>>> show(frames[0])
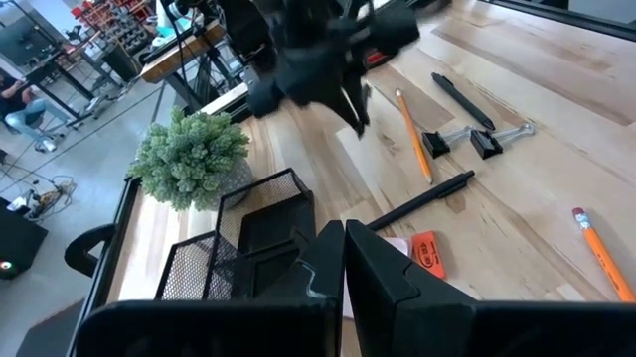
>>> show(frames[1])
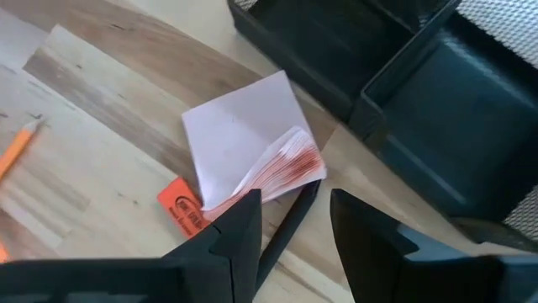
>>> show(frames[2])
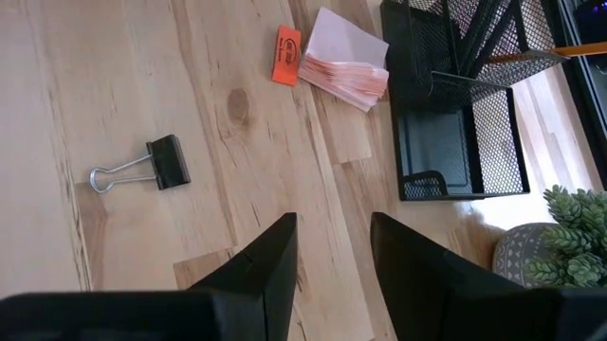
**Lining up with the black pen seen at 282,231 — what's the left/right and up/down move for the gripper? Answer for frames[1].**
left 0.6 centimetres, then down 4.5 centimetres

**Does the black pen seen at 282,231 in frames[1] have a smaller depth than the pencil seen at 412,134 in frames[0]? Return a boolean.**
true

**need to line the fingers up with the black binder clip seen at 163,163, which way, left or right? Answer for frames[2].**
left

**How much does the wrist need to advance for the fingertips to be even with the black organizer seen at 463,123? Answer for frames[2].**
22.8 centimetres

